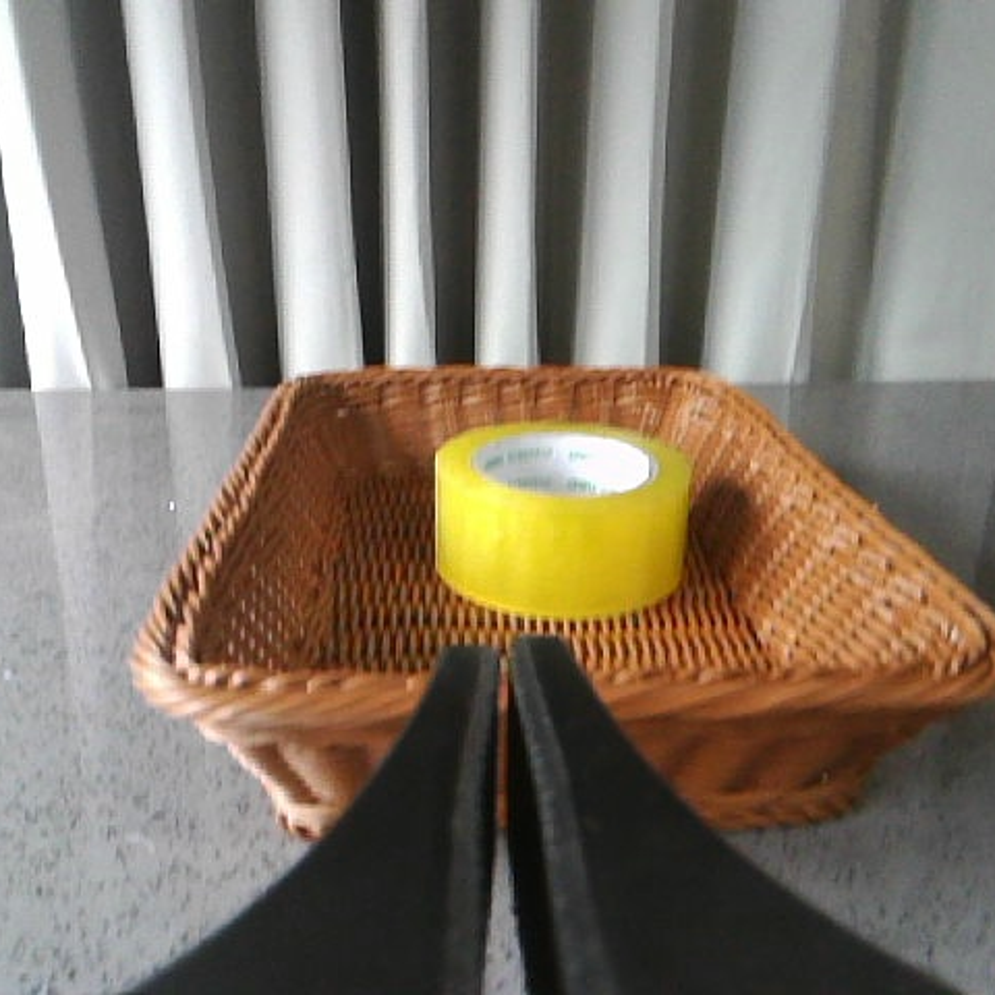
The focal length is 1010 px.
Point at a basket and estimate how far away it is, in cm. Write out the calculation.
Location: (208, 602)
Edge pixels: (155, 606), (969, 590)
Span in pixels = √((969 − 155)² + (606 − 590)²) = 814 px
Physical span ≈ 24.9 cm
Depth = focal length × physical span ÷ span in pixels = 1010 × 24.9 ÷ 814 = 30.9 cm
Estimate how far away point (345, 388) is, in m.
0.55
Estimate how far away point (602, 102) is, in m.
0.73
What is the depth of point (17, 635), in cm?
42.2
